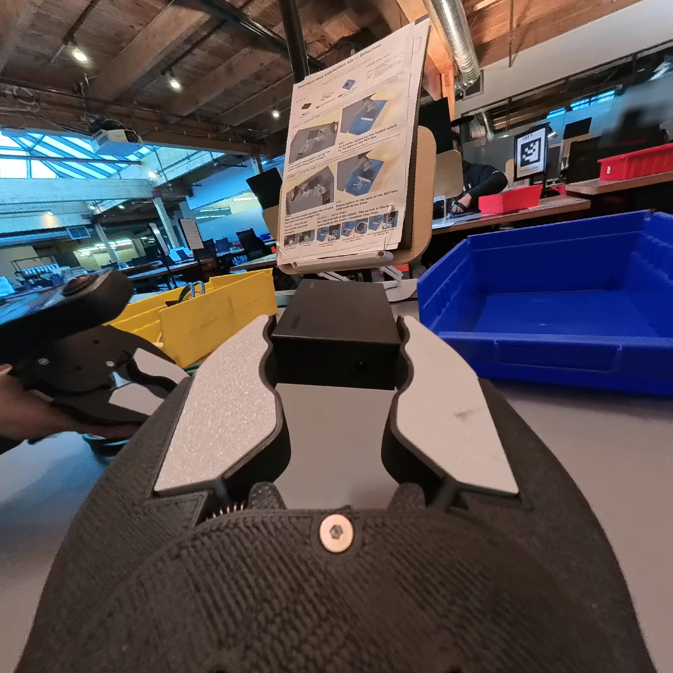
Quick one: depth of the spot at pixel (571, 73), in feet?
about 16.1 ft

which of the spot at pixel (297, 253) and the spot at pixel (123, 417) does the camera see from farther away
the spot at pixel (297, 253)

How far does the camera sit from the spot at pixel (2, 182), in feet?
about 15.5 ft

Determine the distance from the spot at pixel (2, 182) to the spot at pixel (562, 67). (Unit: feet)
about 32.0 ft

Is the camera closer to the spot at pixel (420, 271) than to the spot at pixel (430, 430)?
no

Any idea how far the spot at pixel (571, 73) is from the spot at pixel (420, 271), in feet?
about 17.6 ft

